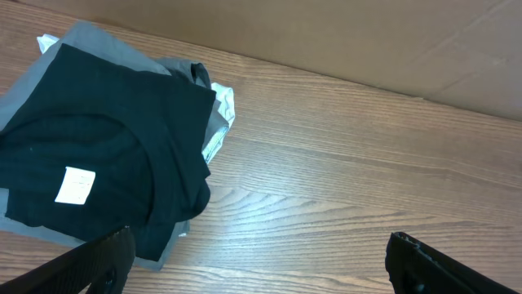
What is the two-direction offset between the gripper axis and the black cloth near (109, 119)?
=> 16.8 cm left; 2.8 cm down
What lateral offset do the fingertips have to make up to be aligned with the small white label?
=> 18.4 cm left
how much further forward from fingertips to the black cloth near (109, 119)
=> around 20.4 cm
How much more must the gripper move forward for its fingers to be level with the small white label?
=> around 15.2 cm
